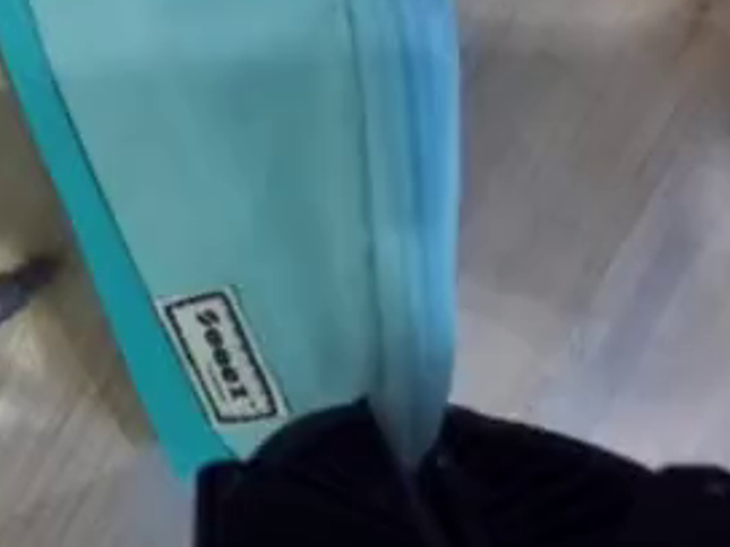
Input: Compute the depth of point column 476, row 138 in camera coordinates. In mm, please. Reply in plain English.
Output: Point column 476, row 138 sits about 288 mm away.
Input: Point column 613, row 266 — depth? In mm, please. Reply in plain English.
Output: Close to 306 mm.
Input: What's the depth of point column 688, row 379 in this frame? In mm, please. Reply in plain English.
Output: I'd say 317 mm.
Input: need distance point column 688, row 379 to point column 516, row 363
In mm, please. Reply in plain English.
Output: 57 mm
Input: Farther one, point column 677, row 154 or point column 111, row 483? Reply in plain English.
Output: That would be point column 677, row 154.
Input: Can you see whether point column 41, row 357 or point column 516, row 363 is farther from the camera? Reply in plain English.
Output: I'd go with point column 516, row 363.
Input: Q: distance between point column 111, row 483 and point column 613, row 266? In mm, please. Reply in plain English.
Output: They're about 159 mm apart.
